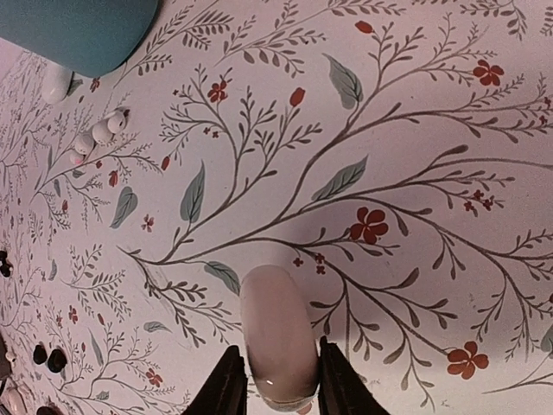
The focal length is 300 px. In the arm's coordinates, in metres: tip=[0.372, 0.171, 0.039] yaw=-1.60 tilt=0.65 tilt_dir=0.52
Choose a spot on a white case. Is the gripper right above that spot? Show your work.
White case: pixel (275, 328)
Where the gripper would land: (281, 356)
Gap right in the picture ≈ 0.000 m
Gap up in the picture ≈ 0.011 m
Picture right, in the arm's axes = (cos(yaw), sin(yaw)) = (cos(-1.60), sin(-1.60)) = (-0.029, -1.000)
Picture up, in the arm's axes = (-sin(yaw), cos(yaw)) = (1.000, -0.029)
Move = gap right × picture right + gap up × picture up = 0.000 × (-0.029, -1.000) + 0.011 × (1.000, -0.029) = (0.011, 0.000) m
New position = tip + move = (0.372, 0.171) + (0.011, 0.000) = (0.383, 0.171) m
Length of the move = √(0.011² + 0.000²) = 0.011 m
Lined up (within 0.02 m)? 0.011 < 0.02, so yes
